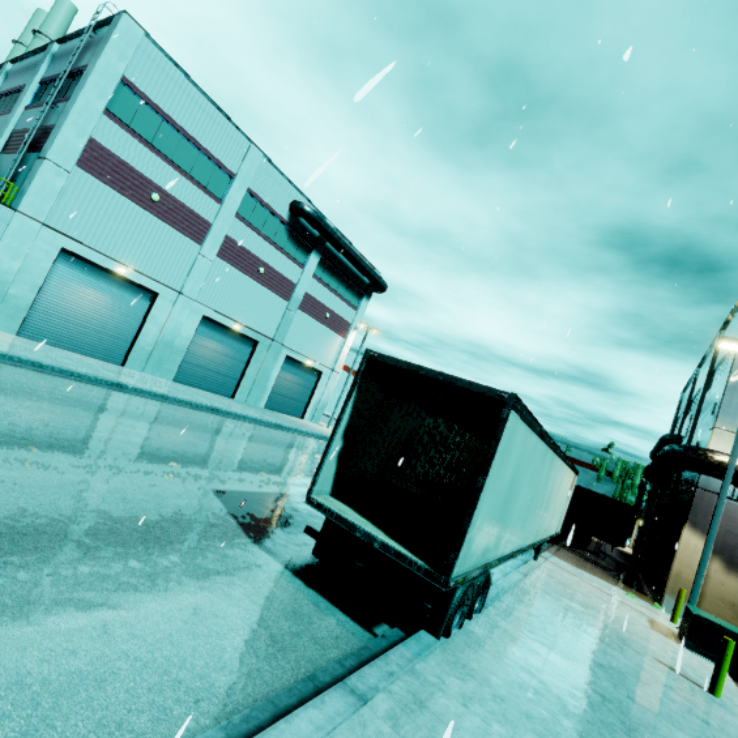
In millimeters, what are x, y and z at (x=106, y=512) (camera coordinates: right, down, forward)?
(-4170, 2259, 6666)

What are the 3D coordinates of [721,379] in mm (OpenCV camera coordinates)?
(16986, 452, 20362)

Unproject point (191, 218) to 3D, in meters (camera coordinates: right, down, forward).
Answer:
(-9.98, -8.46, 23.03)

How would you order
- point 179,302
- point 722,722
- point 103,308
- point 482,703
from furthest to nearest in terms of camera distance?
1. point 179,302
2. point 103,308
3. point 722,722
4. point 482,703

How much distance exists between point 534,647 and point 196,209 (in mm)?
24364

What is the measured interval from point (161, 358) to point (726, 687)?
25.7 meters

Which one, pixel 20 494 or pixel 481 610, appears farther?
pixel 481 610

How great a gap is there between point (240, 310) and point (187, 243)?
18.2 feet

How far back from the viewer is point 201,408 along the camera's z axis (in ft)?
67.4

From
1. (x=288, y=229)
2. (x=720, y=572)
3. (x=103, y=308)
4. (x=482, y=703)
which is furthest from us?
(x=288, y=229)

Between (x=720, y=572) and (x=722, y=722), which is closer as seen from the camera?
(x=722, y=722)

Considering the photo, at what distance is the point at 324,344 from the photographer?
3529cm

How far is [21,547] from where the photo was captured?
5000 mm

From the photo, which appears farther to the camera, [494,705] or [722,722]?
[722,722]

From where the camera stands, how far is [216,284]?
83.4 feet

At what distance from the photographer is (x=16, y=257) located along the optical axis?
17.3 meters

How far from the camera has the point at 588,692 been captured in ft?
22.3

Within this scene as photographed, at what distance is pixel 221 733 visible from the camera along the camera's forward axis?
363cm

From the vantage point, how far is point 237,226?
83.6ft

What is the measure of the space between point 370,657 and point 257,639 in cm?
153

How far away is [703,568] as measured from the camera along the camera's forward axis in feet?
44.7

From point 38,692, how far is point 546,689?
21.0 feet

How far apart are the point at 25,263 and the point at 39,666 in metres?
19.9
